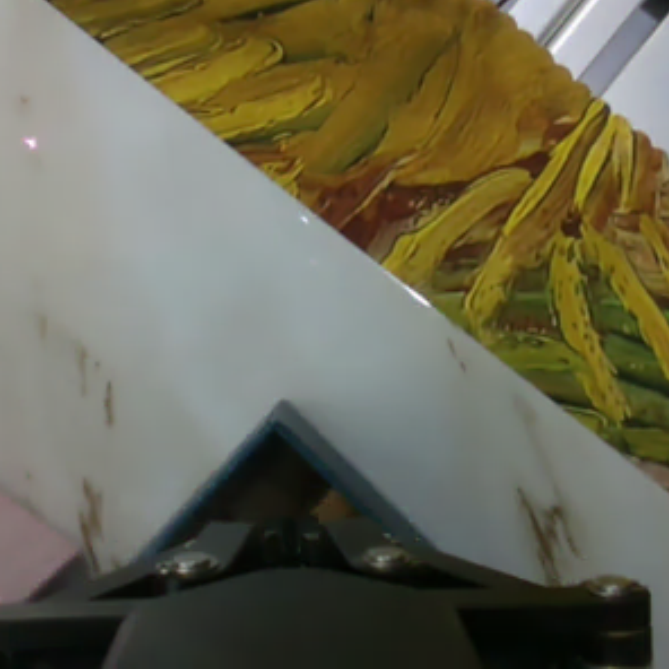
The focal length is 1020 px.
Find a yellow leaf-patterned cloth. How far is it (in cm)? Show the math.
Position in the image: (308, 35)
Endpoints: (421, 293), (581, 88)
Size in the image = √((581 − 421)² + (293 − 88)²) = 260 px
Actual size ≈ 8.1 cm
Distance from the camera = focal length × actual size / size in the image = 1020 × 8.1 / 260 = 31.8 cm
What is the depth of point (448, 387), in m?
0.314
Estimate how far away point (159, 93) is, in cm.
32.0
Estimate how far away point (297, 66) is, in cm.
31.8
